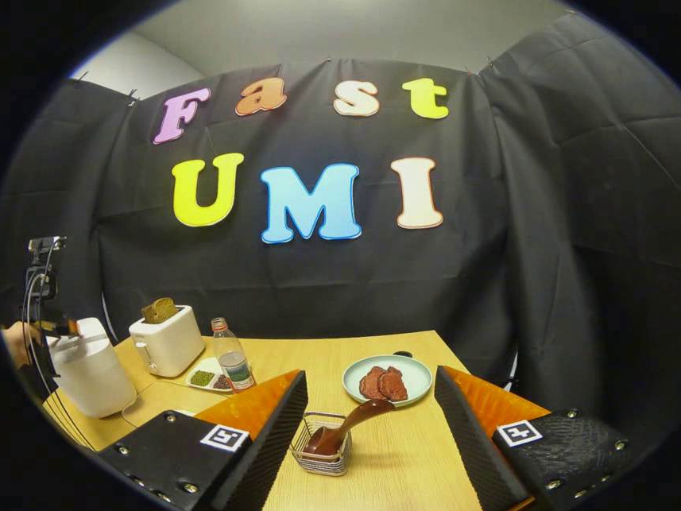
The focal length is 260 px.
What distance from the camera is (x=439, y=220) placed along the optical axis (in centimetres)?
83.7

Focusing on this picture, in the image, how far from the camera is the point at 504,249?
2.397 feet

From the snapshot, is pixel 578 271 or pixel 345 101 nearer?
pixel 578 271

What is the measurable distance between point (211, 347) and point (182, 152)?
34.94 inches

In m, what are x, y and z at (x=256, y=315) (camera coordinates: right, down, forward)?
(-0.319, 0.248, 0.903)

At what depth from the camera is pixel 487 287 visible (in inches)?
29.33

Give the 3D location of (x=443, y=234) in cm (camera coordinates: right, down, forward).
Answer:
(34.6, -8.2, 82.3)

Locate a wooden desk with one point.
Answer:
[398,466]

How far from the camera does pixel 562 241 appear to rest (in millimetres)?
527

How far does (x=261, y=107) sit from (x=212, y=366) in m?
1.076

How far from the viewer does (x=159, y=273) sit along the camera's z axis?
3.022 feet

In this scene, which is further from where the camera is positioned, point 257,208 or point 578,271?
point 257,208

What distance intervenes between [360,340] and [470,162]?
82.2cm

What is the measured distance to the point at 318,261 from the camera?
2.877 feet

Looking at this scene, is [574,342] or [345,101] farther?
[345,101]

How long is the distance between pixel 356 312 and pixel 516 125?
1.009 meters

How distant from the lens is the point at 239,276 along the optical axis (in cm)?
90.3

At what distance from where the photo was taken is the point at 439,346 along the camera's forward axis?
649mm
